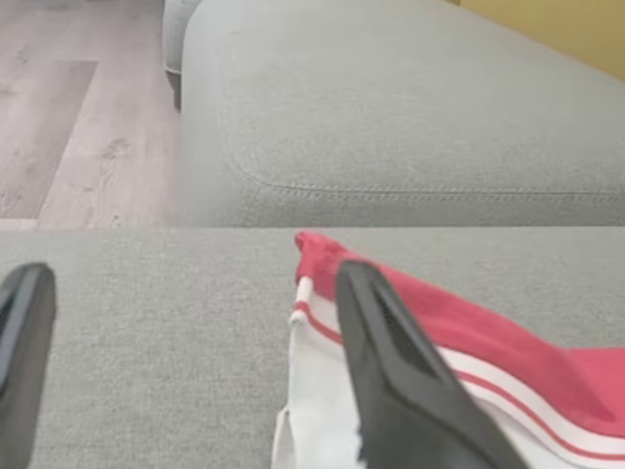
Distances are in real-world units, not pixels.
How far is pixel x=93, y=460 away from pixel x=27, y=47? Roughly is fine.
roughly 94 in
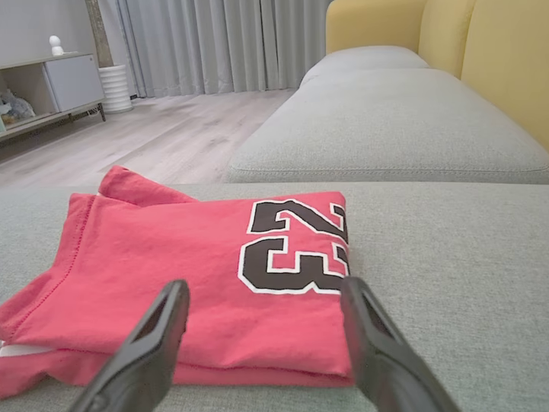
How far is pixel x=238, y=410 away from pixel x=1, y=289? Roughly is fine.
roughly 9 in
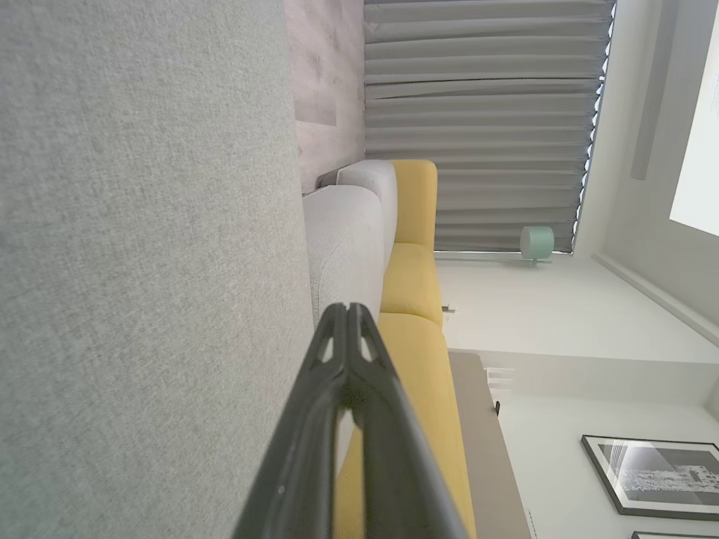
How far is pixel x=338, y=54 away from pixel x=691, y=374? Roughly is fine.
roughly 104 in
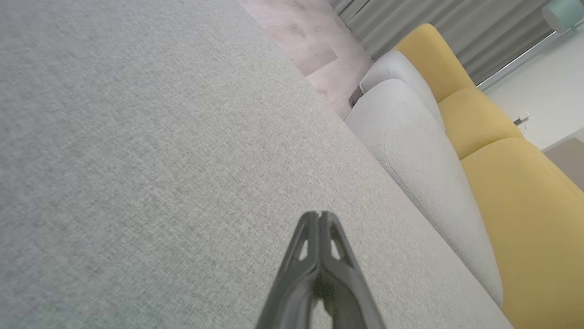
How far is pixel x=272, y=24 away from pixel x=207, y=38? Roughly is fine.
roughly 58 in
